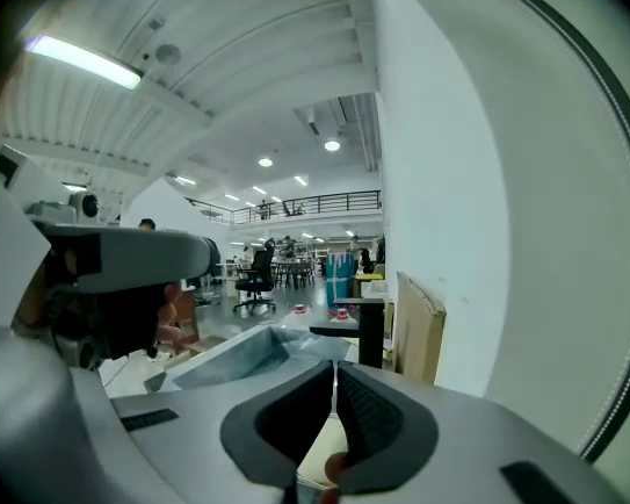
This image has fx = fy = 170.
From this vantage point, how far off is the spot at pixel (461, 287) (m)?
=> about 0.114 m
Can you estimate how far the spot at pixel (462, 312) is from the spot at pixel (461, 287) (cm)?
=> about 2.2 cm
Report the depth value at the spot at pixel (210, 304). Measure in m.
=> about 2.993 m
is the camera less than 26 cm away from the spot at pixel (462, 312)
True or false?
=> true
